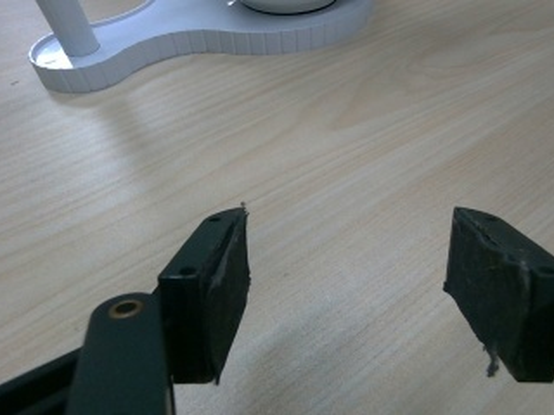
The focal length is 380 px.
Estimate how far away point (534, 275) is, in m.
0.067
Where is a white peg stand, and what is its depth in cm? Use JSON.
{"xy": [172, 28], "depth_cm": 24.4}
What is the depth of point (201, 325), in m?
0.070
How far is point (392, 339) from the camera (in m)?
0.128
